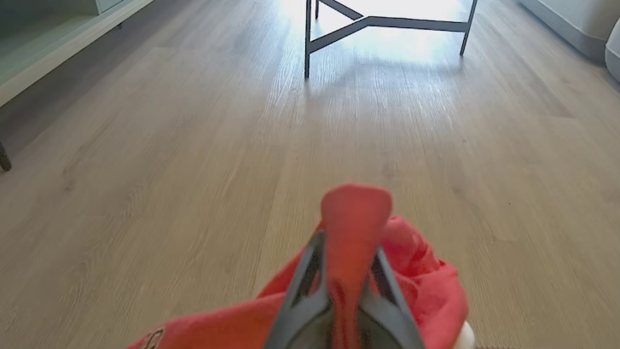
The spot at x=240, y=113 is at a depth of 124.6 cm.
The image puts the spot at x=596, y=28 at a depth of 158.1 cm.
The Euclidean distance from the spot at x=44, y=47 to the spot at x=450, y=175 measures 106.6 cm.
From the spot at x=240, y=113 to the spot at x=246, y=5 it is 107.4 cm.
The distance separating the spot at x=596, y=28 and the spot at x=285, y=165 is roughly 145.9 cm.
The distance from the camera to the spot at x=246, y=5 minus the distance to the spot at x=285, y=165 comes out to 105.9 cm.
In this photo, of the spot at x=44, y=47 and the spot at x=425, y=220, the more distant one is the spot at x=44, y=47.
